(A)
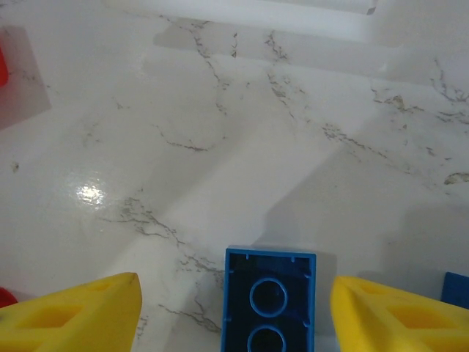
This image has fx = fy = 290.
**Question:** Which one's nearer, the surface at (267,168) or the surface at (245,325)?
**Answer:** surface at (245,325)

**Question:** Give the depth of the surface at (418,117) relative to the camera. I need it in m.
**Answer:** 0.129

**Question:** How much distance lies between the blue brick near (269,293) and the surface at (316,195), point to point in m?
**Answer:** 0.047

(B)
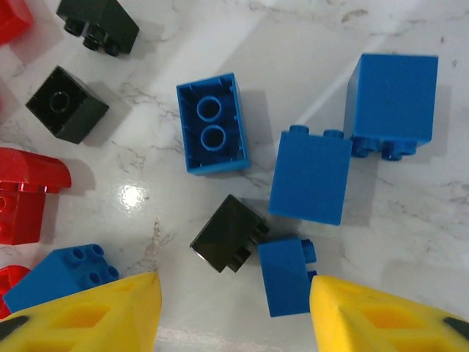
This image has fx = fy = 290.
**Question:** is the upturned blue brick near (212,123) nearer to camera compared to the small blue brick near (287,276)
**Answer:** no

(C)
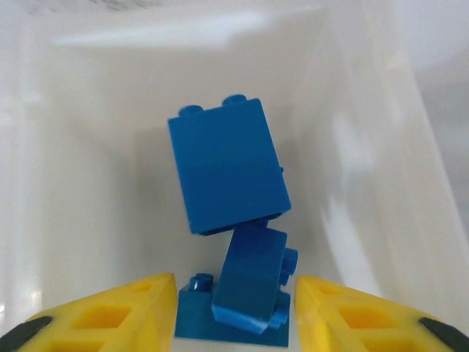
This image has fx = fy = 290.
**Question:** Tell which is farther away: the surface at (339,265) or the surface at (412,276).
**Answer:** surface at (339,265)

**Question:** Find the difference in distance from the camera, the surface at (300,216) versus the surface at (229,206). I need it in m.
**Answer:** 0.072

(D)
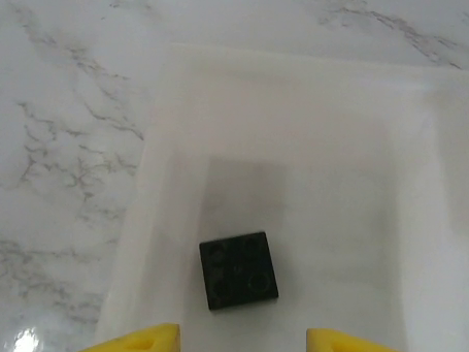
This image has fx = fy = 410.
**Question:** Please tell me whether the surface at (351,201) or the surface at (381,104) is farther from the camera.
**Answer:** surface at (351,201)

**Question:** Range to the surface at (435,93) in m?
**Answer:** 0.155

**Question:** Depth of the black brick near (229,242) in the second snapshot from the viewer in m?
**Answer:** 0.130

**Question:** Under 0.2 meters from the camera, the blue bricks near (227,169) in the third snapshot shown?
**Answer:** yes

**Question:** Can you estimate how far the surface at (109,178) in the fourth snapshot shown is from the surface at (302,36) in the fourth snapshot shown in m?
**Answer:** 0.149

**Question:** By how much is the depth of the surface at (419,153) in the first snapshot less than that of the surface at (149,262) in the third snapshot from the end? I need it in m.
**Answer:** 0.042

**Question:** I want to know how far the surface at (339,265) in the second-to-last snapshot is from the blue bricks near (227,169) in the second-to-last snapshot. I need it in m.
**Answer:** 0.072

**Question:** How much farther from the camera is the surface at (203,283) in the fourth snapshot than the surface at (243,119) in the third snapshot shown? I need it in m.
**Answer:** 0.106

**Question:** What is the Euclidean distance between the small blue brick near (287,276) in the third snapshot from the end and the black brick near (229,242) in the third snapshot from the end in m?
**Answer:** 0.029

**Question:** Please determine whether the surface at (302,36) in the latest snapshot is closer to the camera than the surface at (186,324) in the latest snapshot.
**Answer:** no

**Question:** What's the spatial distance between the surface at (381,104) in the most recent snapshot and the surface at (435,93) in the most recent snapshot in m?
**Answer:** 0.021

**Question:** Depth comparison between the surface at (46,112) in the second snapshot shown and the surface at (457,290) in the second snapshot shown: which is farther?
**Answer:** surface at (46,112) in the second snapshot shown

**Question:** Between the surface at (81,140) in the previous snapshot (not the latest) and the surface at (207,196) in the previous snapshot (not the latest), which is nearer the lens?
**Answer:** surface at (207,196) in the previous snapshot (not the latest)

